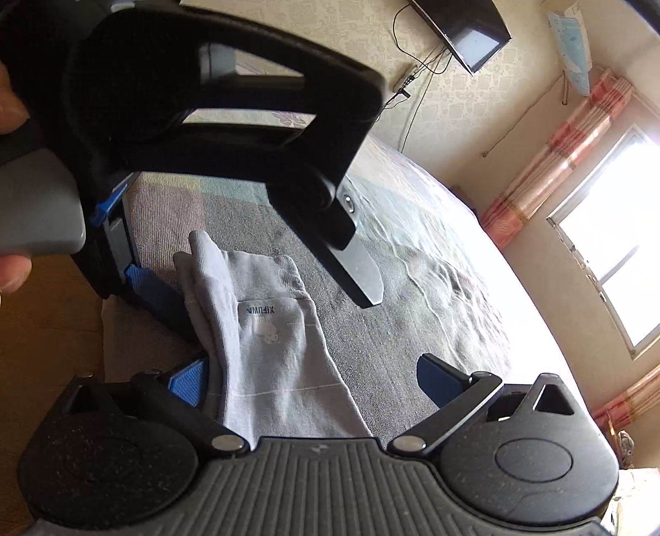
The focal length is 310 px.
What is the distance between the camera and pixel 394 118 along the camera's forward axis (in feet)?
5.340

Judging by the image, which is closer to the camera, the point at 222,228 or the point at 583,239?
the point at 222,228

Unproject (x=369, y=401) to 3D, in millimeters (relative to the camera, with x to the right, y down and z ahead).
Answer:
(40, 96, 234)

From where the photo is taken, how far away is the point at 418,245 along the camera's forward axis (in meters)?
0.535

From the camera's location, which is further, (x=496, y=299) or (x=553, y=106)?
(x=553, y=106)

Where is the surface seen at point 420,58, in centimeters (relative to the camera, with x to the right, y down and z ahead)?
(55.2, -123.8, 129.1)

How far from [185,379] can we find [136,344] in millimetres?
76

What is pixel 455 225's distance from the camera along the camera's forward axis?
93.2 cm

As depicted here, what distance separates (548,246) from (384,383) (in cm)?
253.1

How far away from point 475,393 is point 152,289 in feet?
0.541

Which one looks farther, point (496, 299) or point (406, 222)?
point (496, 299)

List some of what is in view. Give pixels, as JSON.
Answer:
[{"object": "small printed label", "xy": [258, 310]}, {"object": "wooden floor", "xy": [50, 330]}]

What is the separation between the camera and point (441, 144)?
193.0 centimetres

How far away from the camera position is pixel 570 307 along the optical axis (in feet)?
5.946

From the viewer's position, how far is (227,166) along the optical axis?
0.083 m

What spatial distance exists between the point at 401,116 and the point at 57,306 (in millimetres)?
1923

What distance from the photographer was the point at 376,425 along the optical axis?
0.727 feet

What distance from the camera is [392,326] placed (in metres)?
0.319
